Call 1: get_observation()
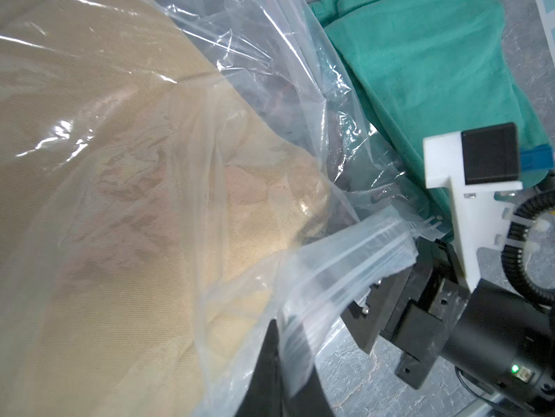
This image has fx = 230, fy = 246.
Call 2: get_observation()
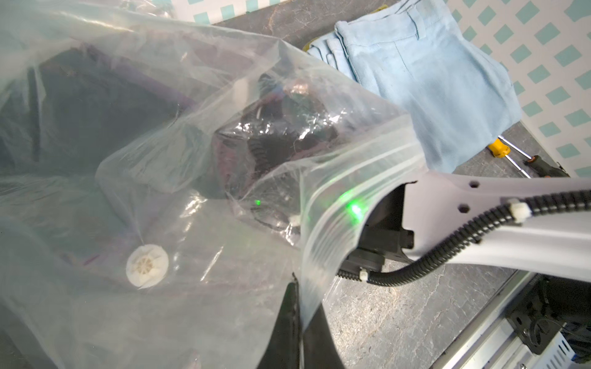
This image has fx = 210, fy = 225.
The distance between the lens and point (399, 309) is 33.0 centimetres.
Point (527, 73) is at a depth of 49.4 centimetres.
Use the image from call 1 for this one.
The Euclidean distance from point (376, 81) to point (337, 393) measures 31.8 centimetres.
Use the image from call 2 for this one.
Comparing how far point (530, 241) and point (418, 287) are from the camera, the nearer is point (530, 241).
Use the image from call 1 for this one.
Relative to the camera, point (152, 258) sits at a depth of 18.6 centimetres.
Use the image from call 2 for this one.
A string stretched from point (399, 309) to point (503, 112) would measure 33.9 centimetres.
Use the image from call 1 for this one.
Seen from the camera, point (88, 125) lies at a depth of 17.0 centimetres.
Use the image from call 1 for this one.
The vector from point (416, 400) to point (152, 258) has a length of 33.2 centimetres.
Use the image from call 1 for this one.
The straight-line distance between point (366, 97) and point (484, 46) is 17.1 centimetres.
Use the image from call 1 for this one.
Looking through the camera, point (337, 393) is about 25.4 centimetres away.
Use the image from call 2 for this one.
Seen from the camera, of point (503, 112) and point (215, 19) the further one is point (215, 19).
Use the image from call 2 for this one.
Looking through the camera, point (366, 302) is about 32.6 centimetres away.
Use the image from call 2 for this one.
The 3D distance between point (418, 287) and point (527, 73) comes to 55.9 centimetres.
